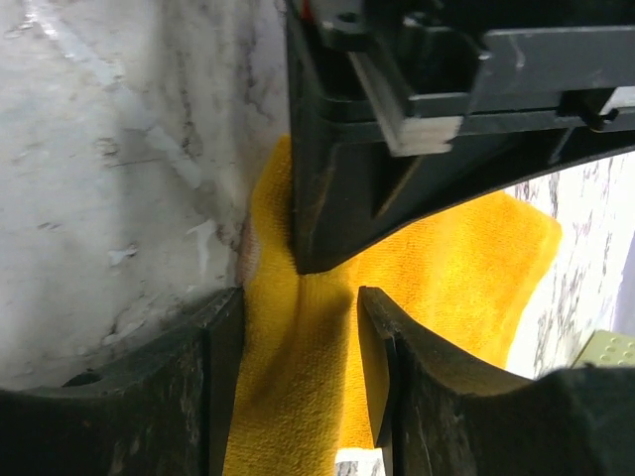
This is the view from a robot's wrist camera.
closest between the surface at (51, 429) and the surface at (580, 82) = the surface at (51, 429)
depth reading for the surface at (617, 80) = 3 inches
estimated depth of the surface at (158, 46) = 5 inches
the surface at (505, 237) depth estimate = 9 inches
